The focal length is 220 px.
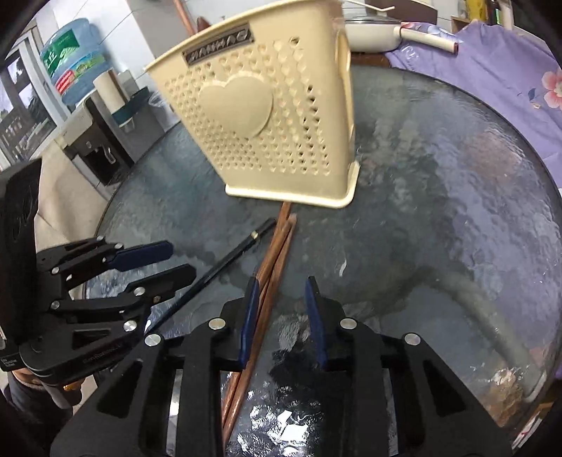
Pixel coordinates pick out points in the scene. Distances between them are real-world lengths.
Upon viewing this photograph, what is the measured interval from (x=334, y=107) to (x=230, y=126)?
0.076m

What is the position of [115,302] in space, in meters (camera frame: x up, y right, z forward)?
(-0.043, -0.093, 0.090)

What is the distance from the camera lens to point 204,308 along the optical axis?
0.159m

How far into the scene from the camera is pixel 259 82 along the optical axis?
103 mm

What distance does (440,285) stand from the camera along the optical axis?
0.118 m

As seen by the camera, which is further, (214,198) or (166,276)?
(214,198)

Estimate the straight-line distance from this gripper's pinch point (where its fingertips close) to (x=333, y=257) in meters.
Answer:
0.048

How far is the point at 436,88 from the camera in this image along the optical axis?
27.8 centimetres

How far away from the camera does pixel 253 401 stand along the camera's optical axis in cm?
10.8

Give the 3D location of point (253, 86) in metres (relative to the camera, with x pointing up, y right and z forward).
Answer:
(0.082, -0.016, 0.106)

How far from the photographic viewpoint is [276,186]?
0.620ft

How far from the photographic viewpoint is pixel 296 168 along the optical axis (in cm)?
15.9

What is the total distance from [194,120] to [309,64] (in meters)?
0.104

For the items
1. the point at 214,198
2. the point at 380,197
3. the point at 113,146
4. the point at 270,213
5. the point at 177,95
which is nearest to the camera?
the point at 177,95

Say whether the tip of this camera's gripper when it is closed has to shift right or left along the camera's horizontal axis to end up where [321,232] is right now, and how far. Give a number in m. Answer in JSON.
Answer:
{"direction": "right", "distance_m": 0.031}

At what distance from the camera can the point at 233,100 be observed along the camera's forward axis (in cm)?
11.9

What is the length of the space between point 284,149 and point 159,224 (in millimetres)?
187

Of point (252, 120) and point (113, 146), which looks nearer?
point (252, 120)

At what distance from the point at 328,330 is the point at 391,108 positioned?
12.62 inches

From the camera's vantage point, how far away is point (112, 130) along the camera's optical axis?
0.574 m

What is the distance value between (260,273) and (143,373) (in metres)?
0.115

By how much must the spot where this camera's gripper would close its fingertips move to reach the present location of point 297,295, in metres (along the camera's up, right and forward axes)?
(-0.012, 0.011, 0.018)

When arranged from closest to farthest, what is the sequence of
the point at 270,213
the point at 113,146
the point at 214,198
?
the point at 270,213, the point at 214,198, the point at 113,146

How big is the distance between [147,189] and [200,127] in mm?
218

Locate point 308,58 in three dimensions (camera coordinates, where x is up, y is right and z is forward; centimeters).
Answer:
(8.3, 1.4, 8.2)

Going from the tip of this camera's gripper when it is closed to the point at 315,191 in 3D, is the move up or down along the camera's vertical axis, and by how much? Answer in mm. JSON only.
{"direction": "up", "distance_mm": 66}

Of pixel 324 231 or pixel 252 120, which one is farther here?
pixel 324 231
